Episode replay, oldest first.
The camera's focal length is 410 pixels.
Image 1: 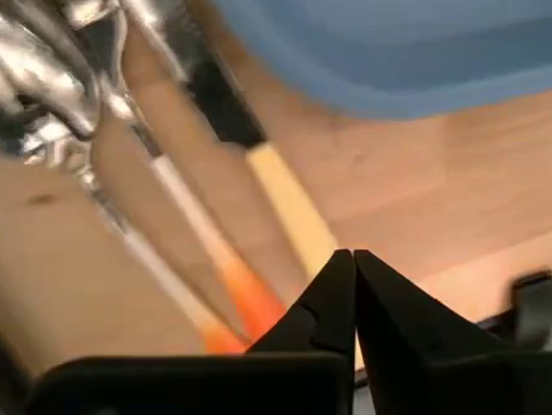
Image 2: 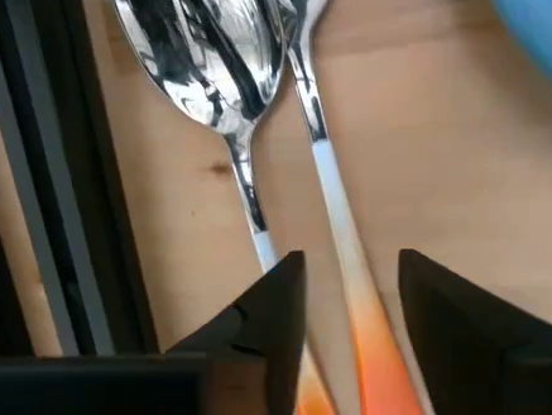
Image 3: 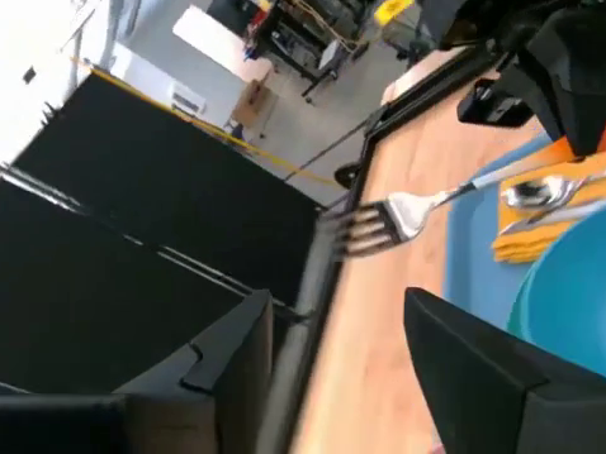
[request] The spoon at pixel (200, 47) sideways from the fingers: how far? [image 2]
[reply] 4.4 centimetres left
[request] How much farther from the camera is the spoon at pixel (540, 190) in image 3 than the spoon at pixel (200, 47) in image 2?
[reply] 29.1 centimetres
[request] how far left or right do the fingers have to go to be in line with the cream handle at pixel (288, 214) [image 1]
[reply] 1.8 centimetres left
